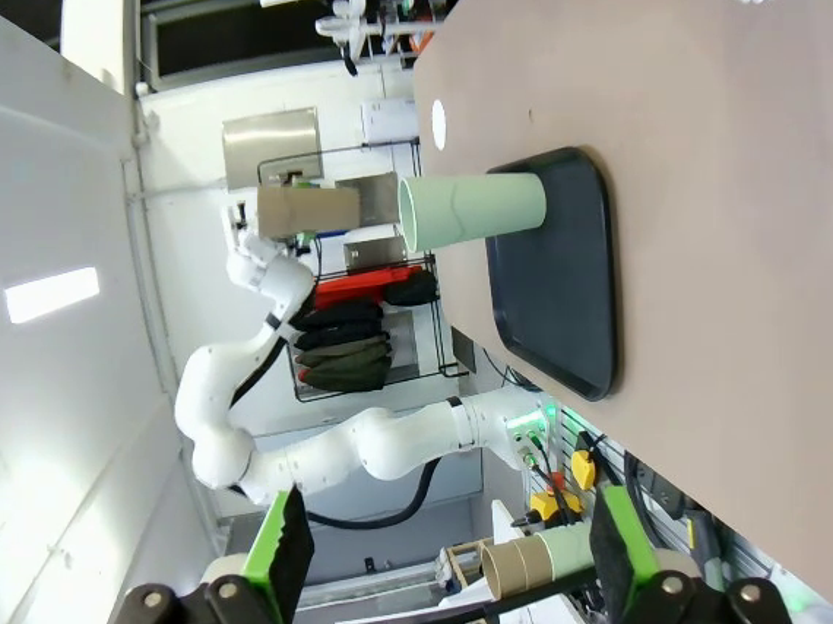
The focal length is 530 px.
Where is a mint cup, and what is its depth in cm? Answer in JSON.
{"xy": [447, 211], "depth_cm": 54.5}
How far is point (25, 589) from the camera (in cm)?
154.8
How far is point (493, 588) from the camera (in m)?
0.765
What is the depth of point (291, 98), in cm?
382.1
